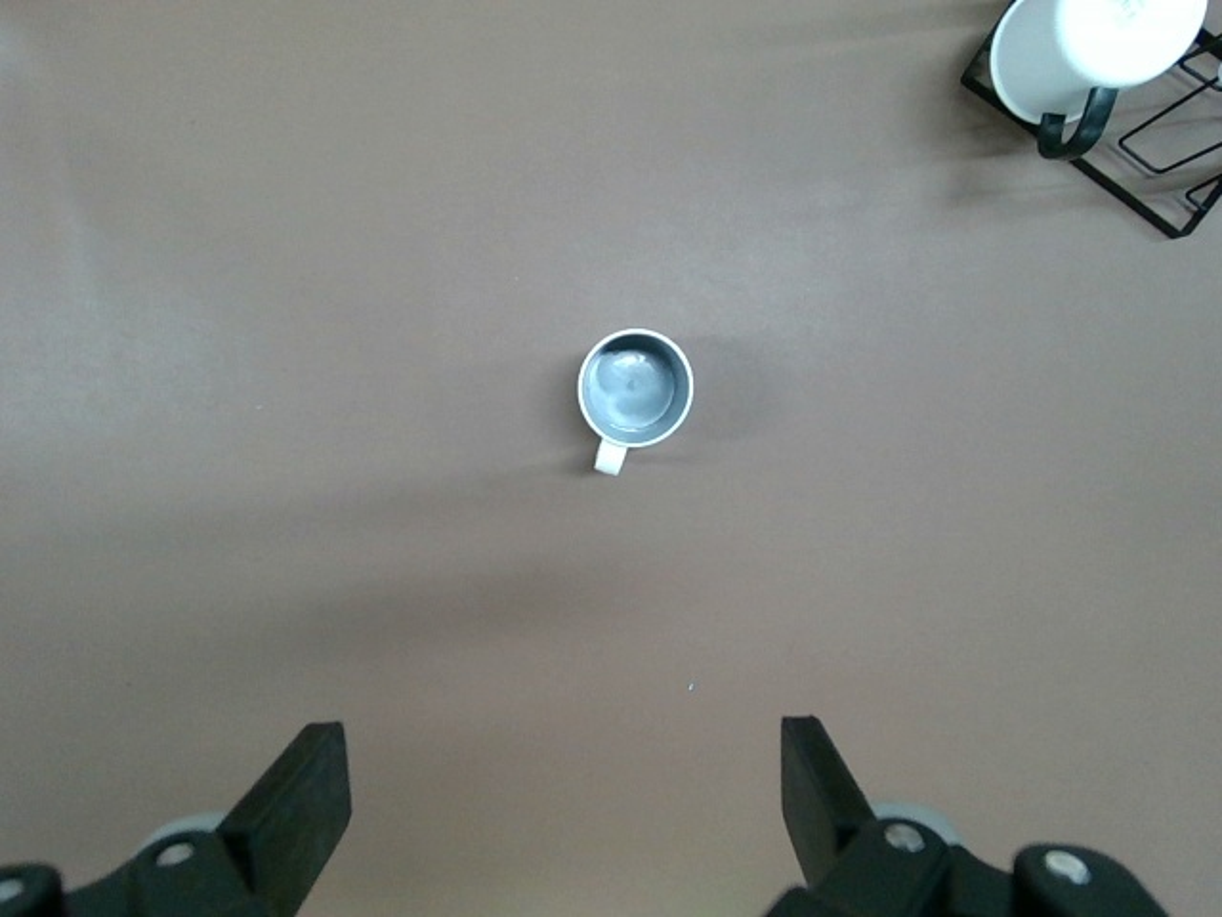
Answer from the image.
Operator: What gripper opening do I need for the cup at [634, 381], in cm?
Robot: 9.1
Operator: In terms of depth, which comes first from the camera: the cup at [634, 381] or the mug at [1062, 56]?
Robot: mug
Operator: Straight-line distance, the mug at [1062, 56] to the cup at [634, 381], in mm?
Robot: 356
